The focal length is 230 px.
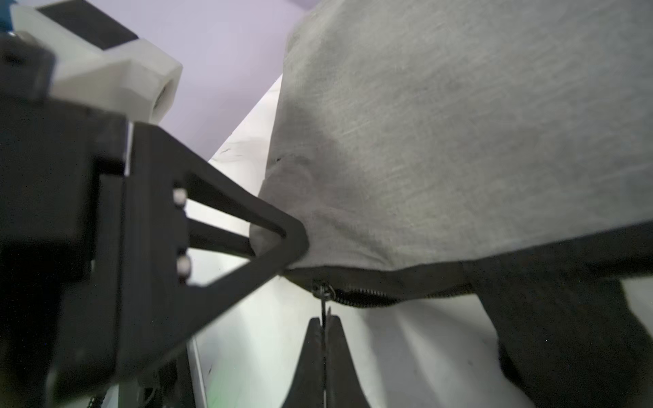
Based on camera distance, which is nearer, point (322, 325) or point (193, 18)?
point (322, 325)

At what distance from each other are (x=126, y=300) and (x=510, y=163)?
0.121m

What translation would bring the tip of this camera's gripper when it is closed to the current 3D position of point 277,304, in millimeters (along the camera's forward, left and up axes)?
(64, 32, -16)

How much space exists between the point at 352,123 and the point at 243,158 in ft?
0.592

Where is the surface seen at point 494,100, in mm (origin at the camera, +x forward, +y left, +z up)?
(81, -61, 34)

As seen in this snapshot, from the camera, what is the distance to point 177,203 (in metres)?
0.089

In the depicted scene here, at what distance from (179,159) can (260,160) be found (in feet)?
0.518

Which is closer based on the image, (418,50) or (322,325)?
(322,325)

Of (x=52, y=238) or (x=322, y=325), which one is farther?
(x=322, y=325)

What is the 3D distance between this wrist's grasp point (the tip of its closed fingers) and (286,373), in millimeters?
63

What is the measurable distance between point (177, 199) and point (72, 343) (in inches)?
1.91

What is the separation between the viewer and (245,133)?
30.0 cm

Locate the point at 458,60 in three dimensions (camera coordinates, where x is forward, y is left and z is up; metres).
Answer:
(0.096, -0.057, 0.056)

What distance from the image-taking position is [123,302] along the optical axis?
6.3cm

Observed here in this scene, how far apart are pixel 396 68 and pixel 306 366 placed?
0.131 meters

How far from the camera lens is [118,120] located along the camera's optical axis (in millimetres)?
80

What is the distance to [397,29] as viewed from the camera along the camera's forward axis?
0.130 meters

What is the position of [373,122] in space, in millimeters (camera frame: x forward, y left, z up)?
(120, -26, 39)

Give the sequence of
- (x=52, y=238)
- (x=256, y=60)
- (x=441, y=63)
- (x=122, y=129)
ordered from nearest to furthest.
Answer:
1. (x=52, y=238)
2. (x=122, y=129)
3. (x=441, y=63)
4. (x=256, y=60)

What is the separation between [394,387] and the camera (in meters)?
0.107

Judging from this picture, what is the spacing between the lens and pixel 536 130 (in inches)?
2.82

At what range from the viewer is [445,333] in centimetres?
10.6

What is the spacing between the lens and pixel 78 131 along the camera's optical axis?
70 mm

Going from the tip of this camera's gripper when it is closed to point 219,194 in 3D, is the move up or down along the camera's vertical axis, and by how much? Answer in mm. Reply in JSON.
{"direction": "up", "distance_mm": 54}

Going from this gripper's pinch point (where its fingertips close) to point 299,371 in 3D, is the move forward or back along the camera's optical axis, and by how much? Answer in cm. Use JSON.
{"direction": "back", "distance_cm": 2.8}

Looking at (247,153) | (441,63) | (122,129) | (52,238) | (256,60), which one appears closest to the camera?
(52,238)

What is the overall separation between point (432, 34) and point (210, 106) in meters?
0.344
